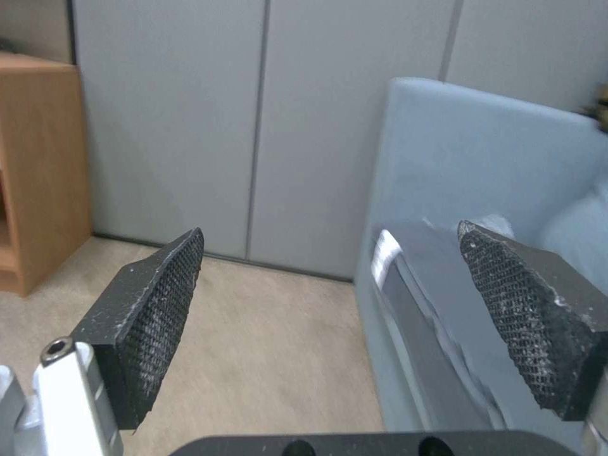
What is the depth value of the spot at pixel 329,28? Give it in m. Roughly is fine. 0.93
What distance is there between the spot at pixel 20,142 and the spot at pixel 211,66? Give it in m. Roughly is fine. 0.51
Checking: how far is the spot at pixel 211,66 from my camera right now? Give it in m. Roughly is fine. 0.96
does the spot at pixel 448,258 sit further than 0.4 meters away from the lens Yep
